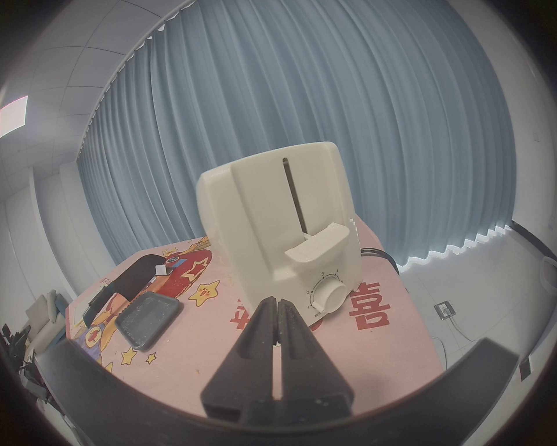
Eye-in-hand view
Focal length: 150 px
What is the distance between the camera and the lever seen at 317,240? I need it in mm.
106
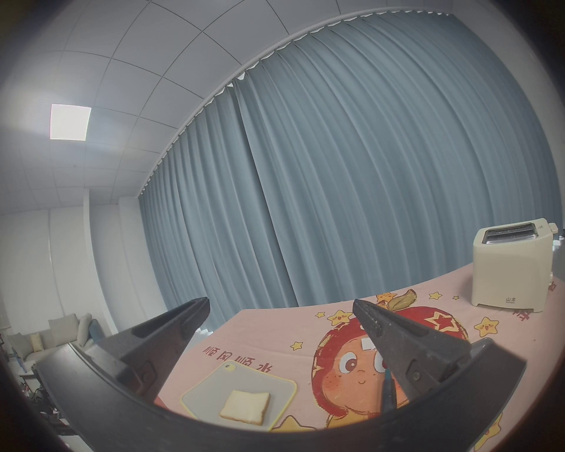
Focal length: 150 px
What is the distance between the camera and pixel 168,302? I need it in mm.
2371
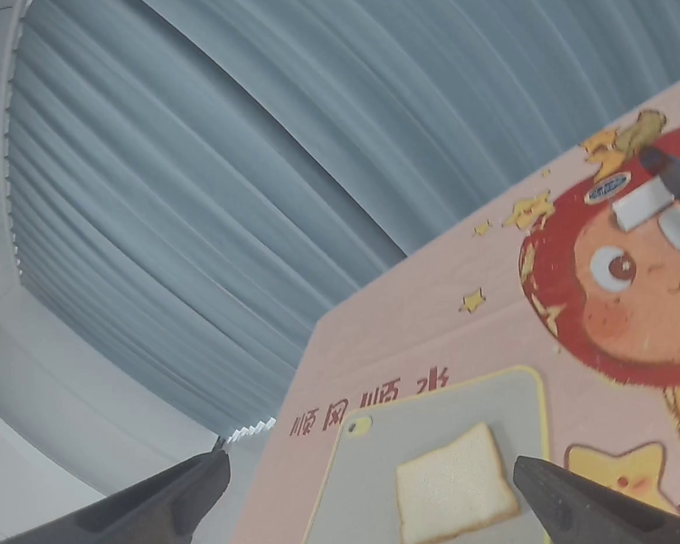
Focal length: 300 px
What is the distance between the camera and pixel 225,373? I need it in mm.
2062
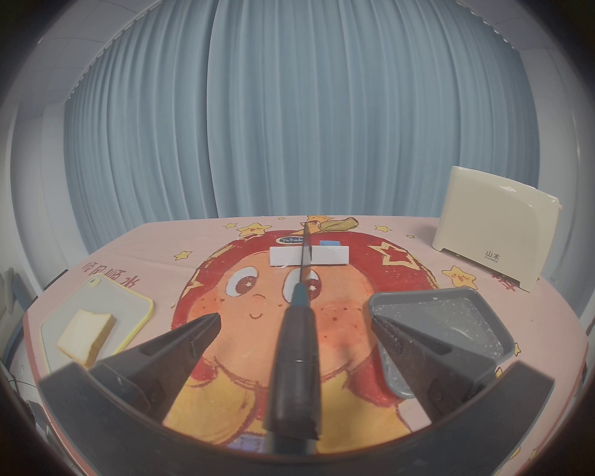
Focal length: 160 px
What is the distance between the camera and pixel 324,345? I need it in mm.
124
